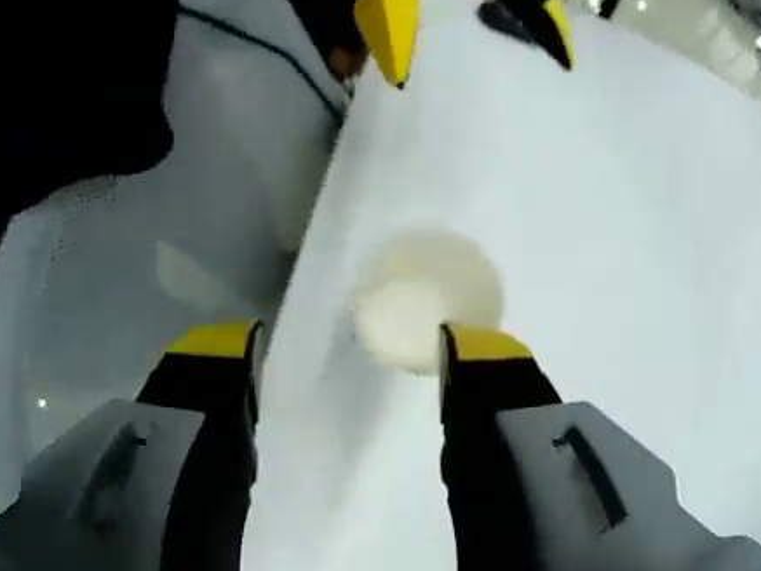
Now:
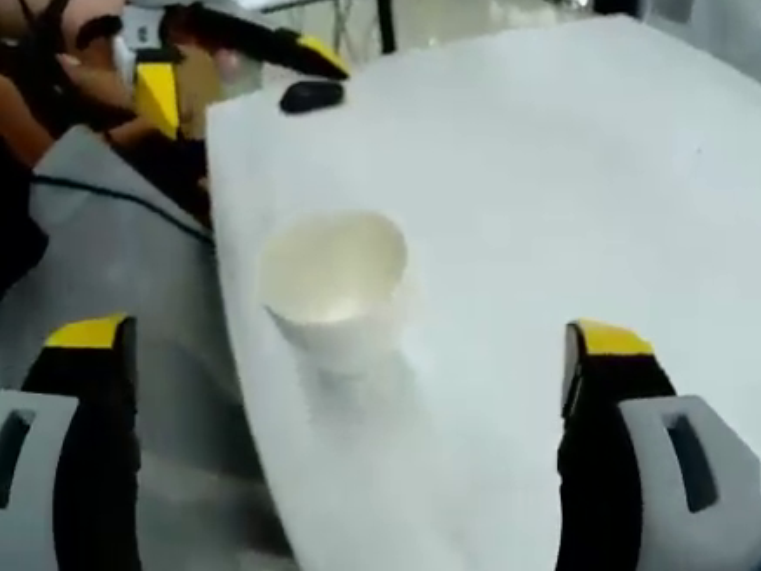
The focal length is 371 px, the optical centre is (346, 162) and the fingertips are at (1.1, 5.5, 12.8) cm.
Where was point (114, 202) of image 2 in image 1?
[260, 52]
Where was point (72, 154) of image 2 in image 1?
out of view
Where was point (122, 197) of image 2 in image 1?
[272, 48]
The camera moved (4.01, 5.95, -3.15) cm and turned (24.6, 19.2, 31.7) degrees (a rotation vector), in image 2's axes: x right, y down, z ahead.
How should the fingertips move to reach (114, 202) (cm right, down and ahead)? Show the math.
In image 1: (260, 52)
Lens distortion: too large to triangulate
Estimated depth: about 26.3 cm
Right of the camera: about -19.3 cm
Down from the camera: about 3.3 cm
Offset = (right, down, depth) - fingertips = (-19.3, 3.3, 26.3) - (1.1, 5.5, 12.8) = (-20.4, -2.2, 13.5) cm
Between the fingers? no
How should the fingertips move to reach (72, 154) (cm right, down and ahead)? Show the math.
In image 1: out of view, so can't triangulate
Estimated depth: about 24.0 cm
Right of the camera: about -22.2 cm
Down from the camera: about -0.7 cm
Offset = (right, down, depth) - fingertips = (-22.2, -0.7, 24.0) - (1.1, 5.5, 12.8) = (-23.3, -6.2, 11.2) cm
Between the fingers? no
